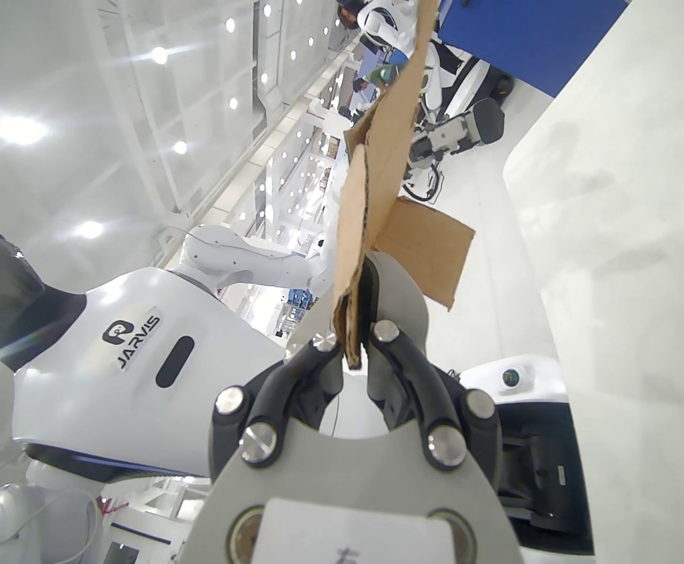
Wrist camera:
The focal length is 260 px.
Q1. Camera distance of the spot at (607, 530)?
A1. 0.202 m.

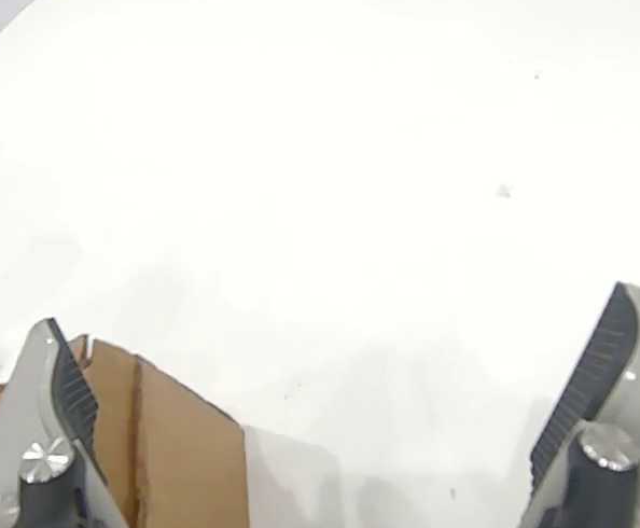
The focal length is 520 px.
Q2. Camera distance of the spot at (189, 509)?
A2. 0.160 m.

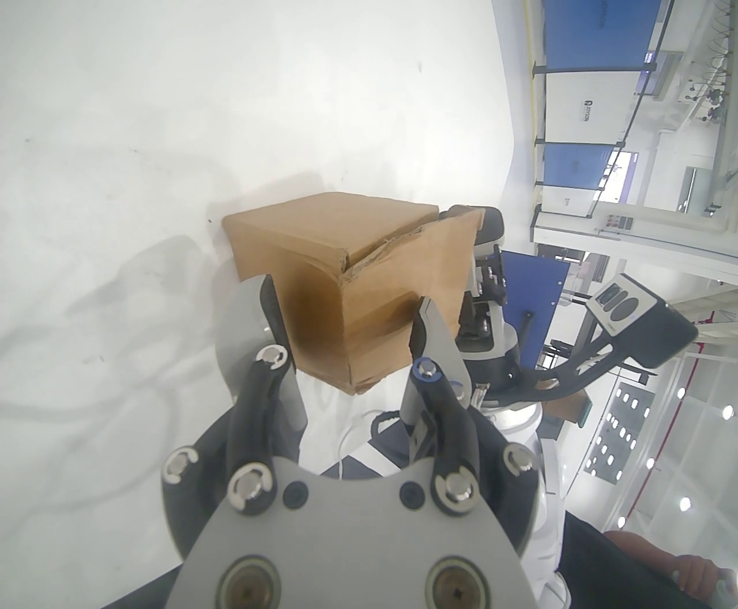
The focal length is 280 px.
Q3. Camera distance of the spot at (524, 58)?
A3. 2.688 m.

